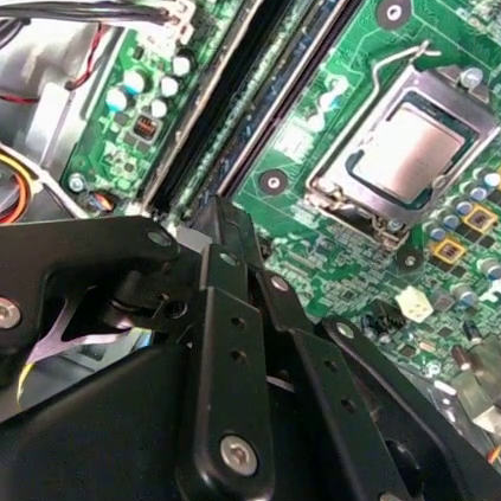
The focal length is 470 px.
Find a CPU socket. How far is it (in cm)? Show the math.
Position in the image: (422, 130)
Edges: (351, 226), (456, 81)
Size in pixels = √((456 − 351)² + (226 − 81)²) = 179 px
True size ≈ 6.8 cm
Depth = focal length × true size / size in pixels = 470 × 6.8 / 179 = 17.9 cm
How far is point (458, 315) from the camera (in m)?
0.230
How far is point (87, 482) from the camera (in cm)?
5.9
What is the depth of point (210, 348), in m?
0.083
